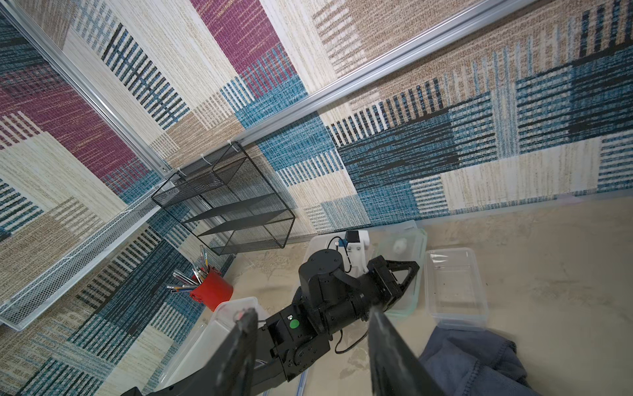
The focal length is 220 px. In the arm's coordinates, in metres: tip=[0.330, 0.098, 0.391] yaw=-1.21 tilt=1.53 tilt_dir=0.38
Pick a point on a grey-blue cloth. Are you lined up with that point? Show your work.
Grey-blue cloth: at (471, 362)
Where the gripper would land if lowered vertically: below the picture
Offset right in the picture: about 0.075 m
Offset up in the picture: about 0.110 m
Picture right, in the arm's axes = (cos(yaw), sin(yaw)) = (cos(-1.21), sin(-1.21)) = (0.353, -0.936)
Picture up, in the arm's axes = (-sin(yaw), cos(yaw)) = (0.936, 0.353)
Move = offset right * picture right + offset up * picture up = 0.075 * (0.353, -0.936) + 0.110 * (0.936, 0.353) = (0.129, -0.031) m
Target = tip + move = (0.330, 0.098) + (0.129, -0.031) = (0.459, 0.067) m
Distance to move = sqrt(0.129^2 + (-0.031)^2) = 0.133 m
Lined up (within 0.02 m)? 0.133 >= 0.02, so no
